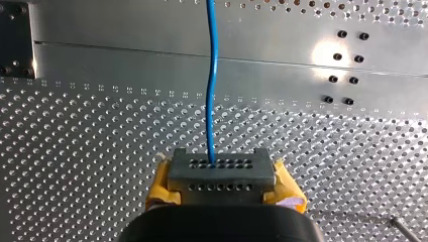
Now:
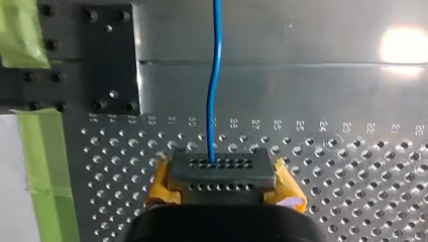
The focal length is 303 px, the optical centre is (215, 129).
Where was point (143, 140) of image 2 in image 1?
[38, 97]
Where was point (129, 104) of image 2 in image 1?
[26, 70]
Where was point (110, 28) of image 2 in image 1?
[12, 17]
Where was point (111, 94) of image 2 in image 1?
[14, 63]
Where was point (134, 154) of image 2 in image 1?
[32, 107]
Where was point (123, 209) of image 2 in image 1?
[25, 148]
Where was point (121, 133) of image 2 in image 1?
[22, 92]
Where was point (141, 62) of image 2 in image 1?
[36, 42]
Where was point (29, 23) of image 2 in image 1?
out of view
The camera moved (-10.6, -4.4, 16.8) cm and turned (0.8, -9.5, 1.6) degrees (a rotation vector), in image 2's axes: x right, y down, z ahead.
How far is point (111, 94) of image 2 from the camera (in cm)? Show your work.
Match in image 1: (14, 63)
Lens distortion: small
Without the rotation = (14, 63) rotated by (-0.8, 9.5, -1.6) degrees = (79, 77)
Shift in x = 79 − 111 = -32 px
Pixels from centre = 79 − 215 = -136 px
Depth = (focal length × move right − pixels from centre × move ahead) / shift = (303 × (-10.6) − (-136) × 16.8) / (-32) = (-3211.8 − (-2284.8)) / (-32) = -927 / (-32) = 29.0 cm
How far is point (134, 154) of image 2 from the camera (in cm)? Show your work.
Match in image 1: (32, 107)
Lens distortion: small
Without the rotation = (32, 107) rotated by (-0.8, 9.5, -1.6) degrees = (95, 117)
Shift in x = 95 − 134 = -39 px
Pixels from centre = 95 − 215 = -120 px
Depth = (focal length × move right − pixels from centre × move ahead) / shift = (303 × (-10.6) − (-120) × 16.8) / (-39) = (-3211.8 − (-2016)) / (-39) = -1195.8 / (-39) = 30.7 cm
